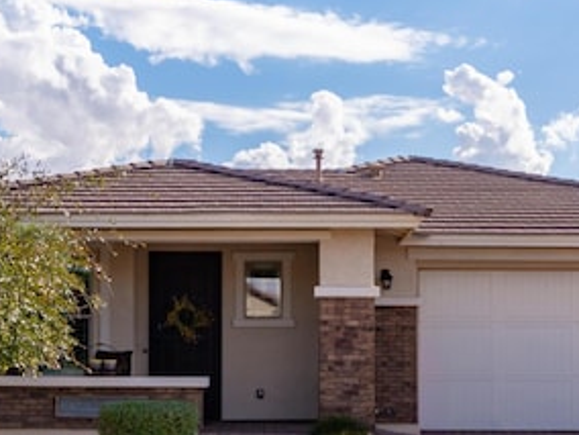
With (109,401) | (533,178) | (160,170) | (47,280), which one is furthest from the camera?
(533,178)

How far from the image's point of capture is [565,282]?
17122mm

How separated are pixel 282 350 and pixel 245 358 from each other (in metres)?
0.52

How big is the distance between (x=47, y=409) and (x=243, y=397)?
331 cm

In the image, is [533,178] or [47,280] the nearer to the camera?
[47,280]

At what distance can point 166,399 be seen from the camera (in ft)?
45.8

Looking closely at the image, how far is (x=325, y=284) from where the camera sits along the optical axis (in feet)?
48.7

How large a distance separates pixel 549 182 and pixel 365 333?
6.08m

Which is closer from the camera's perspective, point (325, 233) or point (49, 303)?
point (49, 303)

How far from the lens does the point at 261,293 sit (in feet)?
55.8

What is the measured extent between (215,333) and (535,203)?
202 inches

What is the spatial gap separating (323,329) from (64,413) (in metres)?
3.20

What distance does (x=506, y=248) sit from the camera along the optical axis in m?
16.7

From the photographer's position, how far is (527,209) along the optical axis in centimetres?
1769

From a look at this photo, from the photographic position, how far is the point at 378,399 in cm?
1645

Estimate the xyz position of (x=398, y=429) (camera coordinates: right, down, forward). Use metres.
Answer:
(1.46, 2.84, 16.43)

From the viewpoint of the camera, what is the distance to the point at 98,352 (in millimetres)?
15725

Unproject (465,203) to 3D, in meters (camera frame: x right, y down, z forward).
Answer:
(2.60, -0.21, 18.11)

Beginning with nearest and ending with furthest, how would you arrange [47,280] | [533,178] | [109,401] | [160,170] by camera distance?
[47,280], [109,401], [160,170], [533,178]

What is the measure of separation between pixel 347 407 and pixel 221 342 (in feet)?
9.39

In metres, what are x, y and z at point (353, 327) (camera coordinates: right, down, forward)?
(0.77, 1.32, 14.76)

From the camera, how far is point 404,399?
54.1ft

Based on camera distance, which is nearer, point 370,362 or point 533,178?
point 370,362
